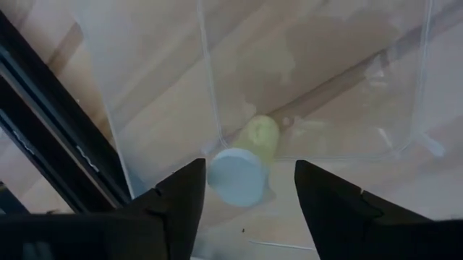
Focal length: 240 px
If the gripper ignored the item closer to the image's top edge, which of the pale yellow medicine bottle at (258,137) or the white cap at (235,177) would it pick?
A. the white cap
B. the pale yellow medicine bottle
A
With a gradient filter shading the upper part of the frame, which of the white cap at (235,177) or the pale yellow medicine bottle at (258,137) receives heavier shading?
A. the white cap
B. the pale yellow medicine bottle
B
